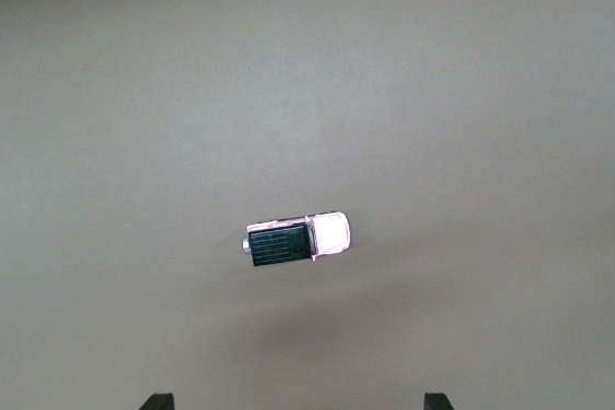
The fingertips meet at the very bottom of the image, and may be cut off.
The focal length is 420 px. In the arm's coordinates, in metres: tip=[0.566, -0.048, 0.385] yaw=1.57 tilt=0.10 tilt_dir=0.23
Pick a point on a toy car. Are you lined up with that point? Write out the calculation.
Toy car: pixel (299, 240)
Where the gripper would land: (311, 240)
Offset right in the picture ~ -0.014 m
Offset up in the picture ~ 0.001 m
Picture right, in the arm's axes = (cos(yaw), sin(yaw)) = (cos(1.57), sin(1.57)) = (0.001, 1.000)
Picture up, in the arm's axes = (-sin(yaw), cos(yaw)) = (-1.000, 0.001)
Move = offset right * picture right + offset up * picture up = -0.014 * (0.001, 1.000) + 0.001 * (-1.000, 0.001) = (-0.001, -0.014) m
Target = tip + move = (0.566, -0.048) + (-0.001, -0.014) = (0.565, -0.062) m
Length of the move = sqrt((-0.001)**2 + (-0.014)**2) = 0.014 m
Lined up (within 0.02 m)? 0.014 < 0.02, so yes
